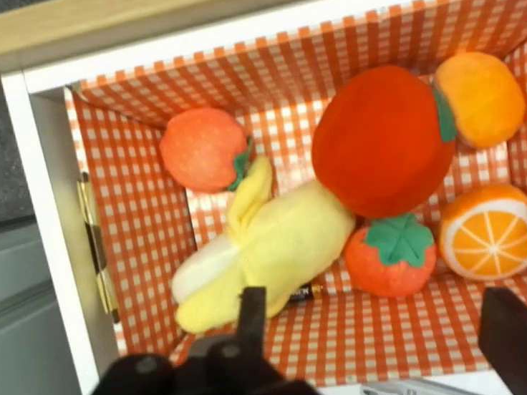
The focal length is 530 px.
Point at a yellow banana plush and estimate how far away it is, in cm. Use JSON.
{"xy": [279, 245], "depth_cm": 30.7}
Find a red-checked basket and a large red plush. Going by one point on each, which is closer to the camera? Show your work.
Red-checked basket: at (349, 338), depth: about 30.5 cm
Large red plush: at (381, 148), depth: about 27.0 cm
Comparison: 27.0 < 30.5
Closer: large red plush
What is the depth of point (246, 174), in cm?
33.6
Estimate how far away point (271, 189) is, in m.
0.360
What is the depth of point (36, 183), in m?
0.288
